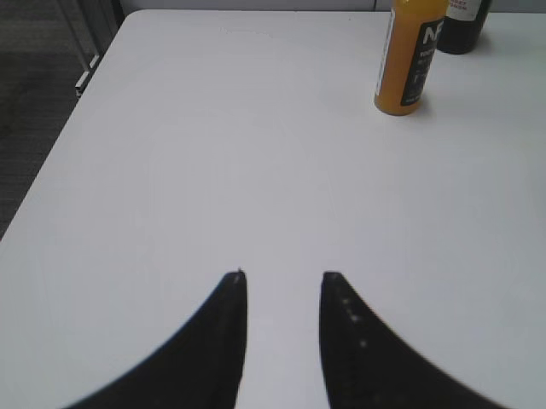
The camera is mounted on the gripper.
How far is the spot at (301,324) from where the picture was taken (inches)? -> roughly 12.4 in
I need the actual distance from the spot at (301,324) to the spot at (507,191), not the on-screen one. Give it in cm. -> roughly 22.7 cm
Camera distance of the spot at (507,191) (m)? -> roughly 0.384 m
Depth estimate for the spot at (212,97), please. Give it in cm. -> roughly 49.9 cm
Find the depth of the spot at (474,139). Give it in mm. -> roughly 429 mm
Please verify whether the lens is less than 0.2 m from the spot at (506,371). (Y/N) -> N
